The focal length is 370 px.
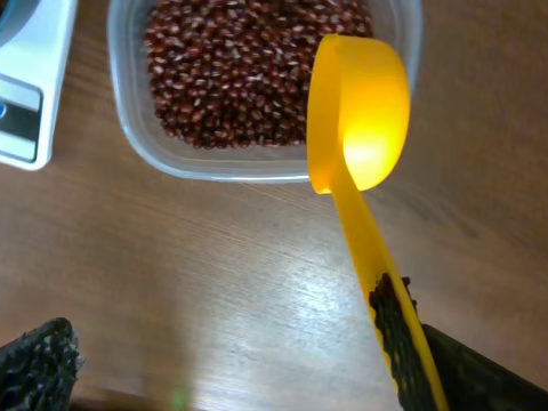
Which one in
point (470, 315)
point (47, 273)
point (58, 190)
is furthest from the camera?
point (470, 315)

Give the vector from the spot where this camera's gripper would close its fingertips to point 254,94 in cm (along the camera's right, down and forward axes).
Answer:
(-0.5, -10.5, 13.8)

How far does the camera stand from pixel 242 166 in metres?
0.215

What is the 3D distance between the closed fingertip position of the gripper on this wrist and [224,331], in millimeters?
269

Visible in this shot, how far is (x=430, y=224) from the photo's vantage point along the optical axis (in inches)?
12.96

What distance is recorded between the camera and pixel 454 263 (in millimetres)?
349

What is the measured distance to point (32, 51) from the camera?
21.6cm

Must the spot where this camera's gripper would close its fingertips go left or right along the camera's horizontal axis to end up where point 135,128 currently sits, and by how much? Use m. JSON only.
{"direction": "left", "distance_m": 0.067}

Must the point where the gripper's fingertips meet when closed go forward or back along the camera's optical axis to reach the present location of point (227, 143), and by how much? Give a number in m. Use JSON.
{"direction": "forward", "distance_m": 0.138}

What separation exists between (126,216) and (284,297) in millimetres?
157

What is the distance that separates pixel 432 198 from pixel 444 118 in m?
0.066

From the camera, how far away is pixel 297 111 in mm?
238

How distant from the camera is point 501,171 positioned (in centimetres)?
31.8

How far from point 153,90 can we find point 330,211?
0.554 feet

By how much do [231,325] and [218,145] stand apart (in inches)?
7.44

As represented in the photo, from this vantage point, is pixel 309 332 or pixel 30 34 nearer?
pixel 30 34

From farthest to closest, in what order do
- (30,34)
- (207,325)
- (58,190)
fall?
(207,325) → (58,190) → (30,34)

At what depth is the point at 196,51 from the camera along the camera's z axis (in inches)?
8.26

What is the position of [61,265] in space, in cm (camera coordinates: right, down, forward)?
(-17.9, 5.1, 29.8)

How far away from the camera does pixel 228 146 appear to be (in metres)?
0.234

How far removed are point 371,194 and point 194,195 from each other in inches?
5.65

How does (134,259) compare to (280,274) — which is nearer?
(134,259)

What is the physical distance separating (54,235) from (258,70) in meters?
0.209

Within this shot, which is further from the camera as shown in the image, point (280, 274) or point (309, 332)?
point (309, 332)

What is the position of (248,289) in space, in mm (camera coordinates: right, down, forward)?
(-24, 75, 331)

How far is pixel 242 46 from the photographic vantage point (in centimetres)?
22.1

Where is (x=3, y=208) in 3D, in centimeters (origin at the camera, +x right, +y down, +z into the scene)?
(-21.1, 0.2, 27.2)
